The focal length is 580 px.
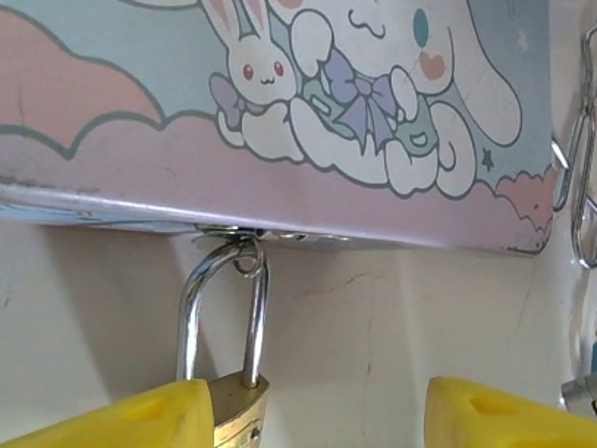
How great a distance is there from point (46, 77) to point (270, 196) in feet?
0.12

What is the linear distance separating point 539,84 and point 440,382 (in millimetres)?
107

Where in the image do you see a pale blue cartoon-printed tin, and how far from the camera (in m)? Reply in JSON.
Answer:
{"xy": [206, 18], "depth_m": 0.082}

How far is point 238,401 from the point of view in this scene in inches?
5.92

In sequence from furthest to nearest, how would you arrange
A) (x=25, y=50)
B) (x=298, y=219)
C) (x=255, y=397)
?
1. (x=255, y=397)
2. (x=298, y=219)
3. (x=25, y=50)

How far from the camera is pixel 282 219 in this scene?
0.297 feet

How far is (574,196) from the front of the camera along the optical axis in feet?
1.21

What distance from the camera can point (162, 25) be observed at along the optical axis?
7.7 cm

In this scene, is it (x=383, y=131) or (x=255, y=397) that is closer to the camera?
(x=383, y=131)

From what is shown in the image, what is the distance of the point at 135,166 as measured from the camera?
73 mm

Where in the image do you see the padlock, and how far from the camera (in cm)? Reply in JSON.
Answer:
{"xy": [228, 412], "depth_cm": 14.7}

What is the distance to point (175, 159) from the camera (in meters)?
0.08

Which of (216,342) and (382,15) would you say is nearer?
(382,15)

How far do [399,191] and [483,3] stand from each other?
0.204ft

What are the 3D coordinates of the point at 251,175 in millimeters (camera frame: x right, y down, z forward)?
(-7, -7, 86)

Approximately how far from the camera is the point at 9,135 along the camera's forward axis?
6.3 centimetres

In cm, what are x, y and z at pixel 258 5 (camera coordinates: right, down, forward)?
(-0.6, -3.4, 8.9)

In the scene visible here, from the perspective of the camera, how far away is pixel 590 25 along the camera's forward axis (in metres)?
0.42

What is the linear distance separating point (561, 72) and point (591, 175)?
77mm
